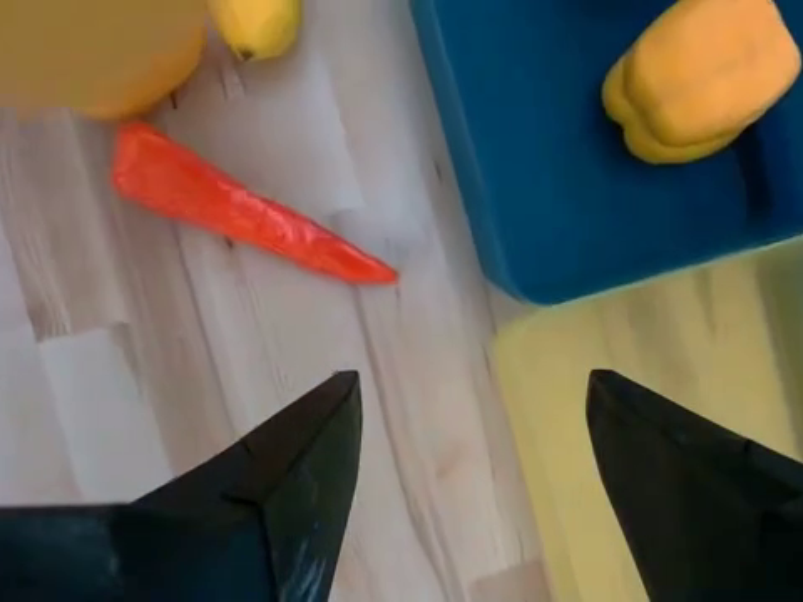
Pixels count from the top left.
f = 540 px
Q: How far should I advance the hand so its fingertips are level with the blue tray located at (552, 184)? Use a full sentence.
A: The remaining forward travel before the fingers are even with the blue tray located at (552, 184) is 8.5 in.
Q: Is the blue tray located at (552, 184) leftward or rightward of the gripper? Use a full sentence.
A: From the hand's current position, the blue tray located at (552, 184) is to the right.
